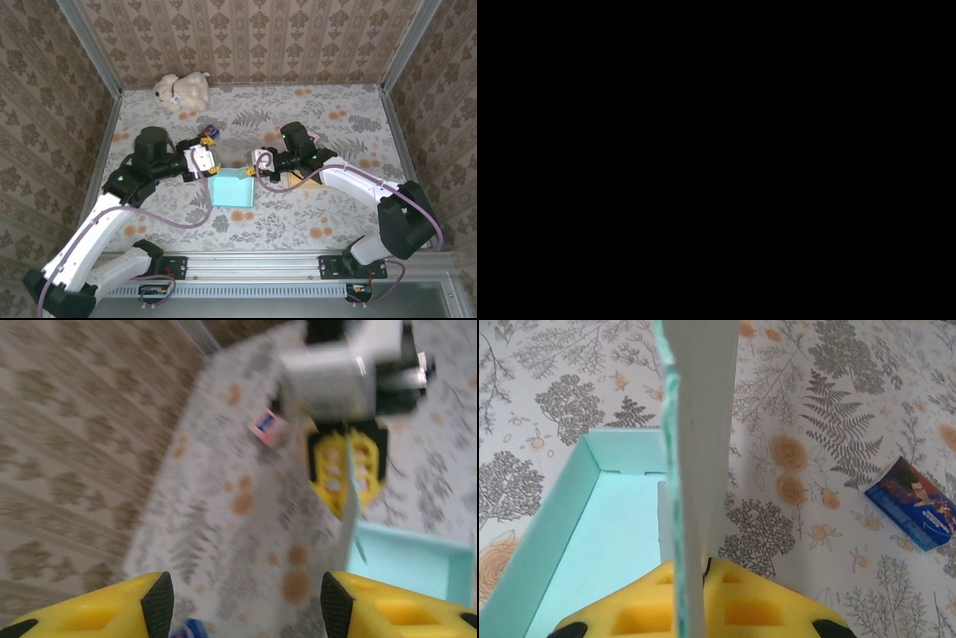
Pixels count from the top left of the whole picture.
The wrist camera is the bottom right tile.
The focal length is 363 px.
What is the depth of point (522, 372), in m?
0.32
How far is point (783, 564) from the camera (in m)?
0.28
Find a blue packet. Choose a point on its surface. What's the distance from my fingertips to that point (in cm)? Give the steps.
Where the fingertips would meet: pixel (699, 580), depth ≈ 9.3 cm
Blue packet: pixel (913, 503), depth ≈ 31.7 cm
Forward = object depth − fingertip depth = 31.7 − 9.3 = 22.4 cm
Right of the fingertips ≈ 19.3 cm
Down from the fingertips ≈ 1.8 cm
Straight-line distance = √(forward² + right² + down²) = √(22.4² + 19.3² + 1.8²) = 29.6 cm
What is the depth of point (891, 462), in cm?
38.1
